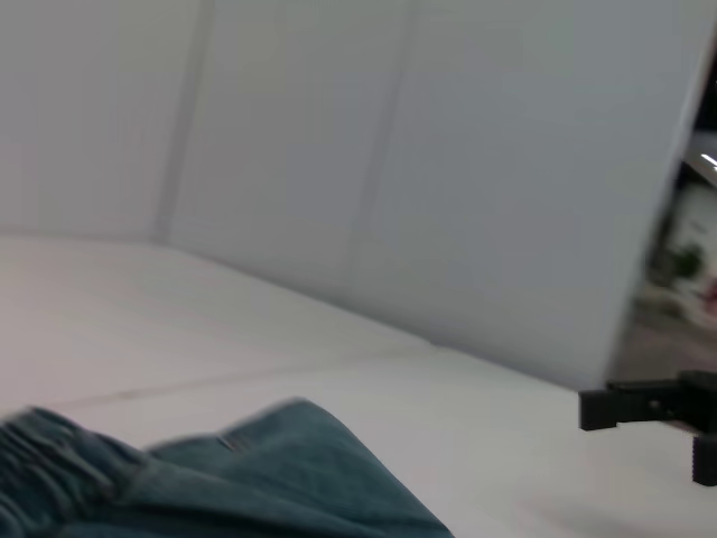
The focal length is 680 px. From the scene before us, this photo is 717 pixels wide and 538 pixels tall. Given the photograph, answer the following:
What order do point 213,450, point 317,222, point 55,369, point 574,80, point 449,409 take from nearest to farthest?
point 213,450 < point 55,369 < point 449,409 < point 574,80 < point 317,222

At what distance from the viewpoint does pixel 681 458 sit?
0.623 m

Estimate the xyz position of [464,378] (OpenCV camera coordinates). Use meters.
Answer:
(0.122, 0.115, 0.738)

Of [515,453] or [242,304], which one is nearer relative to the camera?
[515,453]

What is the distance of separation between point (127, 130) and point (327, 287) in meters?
0.413

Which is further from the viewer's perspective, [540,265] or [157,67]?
[157,67]

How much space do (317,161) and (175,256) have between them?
283mm

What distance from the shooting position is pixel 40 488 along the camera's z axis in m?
0.221

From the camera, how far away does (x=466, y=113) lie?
2.995ft

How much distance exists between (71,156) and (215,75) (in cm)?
27.0

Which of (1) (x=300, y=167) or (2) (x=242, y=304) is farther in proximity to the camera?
(1) (x=300, y=167)

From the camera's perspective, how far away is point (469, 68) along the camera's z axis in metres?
0.912

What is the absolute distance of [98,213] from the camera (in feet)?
3.594

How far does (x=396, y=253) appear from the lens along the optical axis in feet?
3.176

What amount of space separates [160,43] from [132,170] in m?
0.210

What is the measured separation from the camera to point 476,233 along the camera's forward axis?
2.962ft

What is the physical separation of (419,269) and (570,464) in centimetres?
43.6

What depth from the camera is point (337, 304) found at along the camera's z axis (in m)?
1.020

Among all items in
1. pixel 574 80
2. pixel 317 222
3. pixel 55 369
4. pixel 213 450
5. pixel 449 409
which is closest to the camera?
pixel 213 450

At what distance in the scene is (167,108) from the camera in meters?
1.146

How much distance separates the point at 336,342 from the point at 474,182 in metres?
0.300

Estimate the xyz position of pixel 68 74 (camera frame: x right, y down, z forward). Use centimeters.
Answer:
(-41.0, -28.8, 100.4)

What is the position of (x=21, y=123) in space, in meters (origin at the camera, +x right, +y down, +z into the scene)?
(-0.462, -0.209, 0.969)
